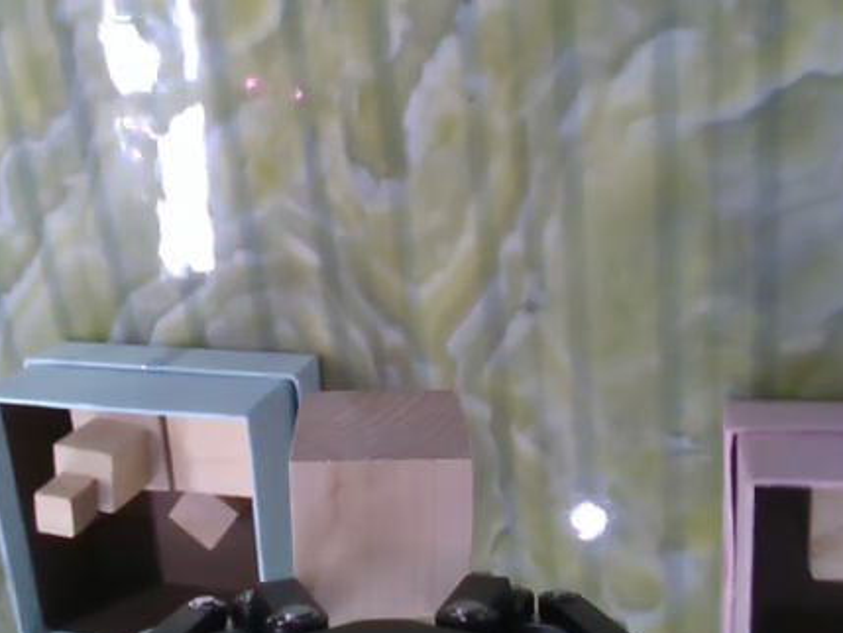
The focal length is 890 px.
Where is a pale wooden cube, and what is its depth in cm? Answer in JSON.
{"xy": [103, 451], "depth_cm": 40.5}
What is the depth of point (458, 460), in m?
0.162
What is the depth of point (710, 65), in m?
0.360
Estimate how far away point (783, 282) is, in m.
0.381
